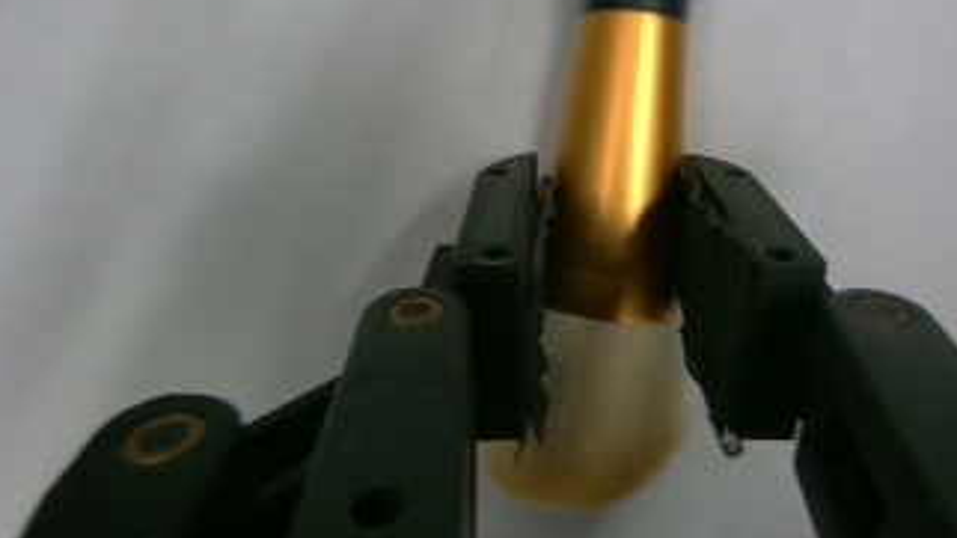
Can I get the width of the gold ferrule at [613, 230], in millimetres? 17 millimetres
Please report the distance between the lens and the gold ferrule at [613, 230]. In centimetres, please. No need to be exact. 9 centimetres
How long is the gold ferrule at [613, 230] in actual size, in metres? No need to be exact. 0.04 metres
